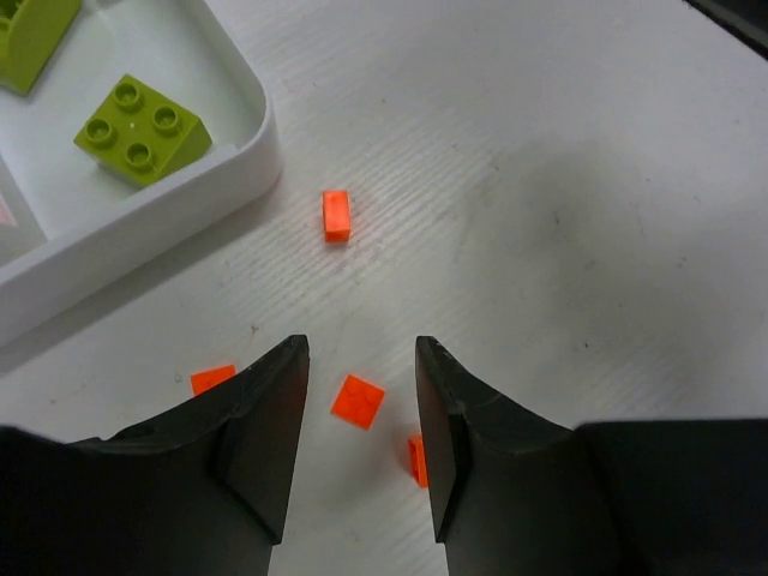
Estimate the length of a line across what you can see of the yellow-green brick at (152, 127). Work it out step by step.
Actual size ~ 3.1 cm
Edge pixels: (120, 173), (171, 101)
Apparent size = sqrt((171 - 120)**2 + (173 - 101)**2) = 88 px
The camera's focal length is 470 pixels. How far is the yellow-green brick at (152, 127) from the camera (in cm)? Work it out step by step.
Distance = focal length * actual size / apparent size = 470 * 3.1 / 88 = 16.6 cm
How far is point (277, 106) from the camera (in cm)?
19.4
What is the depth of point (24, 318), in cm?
15.9
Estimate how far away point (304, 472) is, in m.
0.176
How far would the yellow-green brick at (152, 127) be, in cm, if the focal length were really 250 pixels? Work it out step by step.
Distance = focal length * actual size / apparent size = 250 * 3.1 / 88 = 8.8 cm
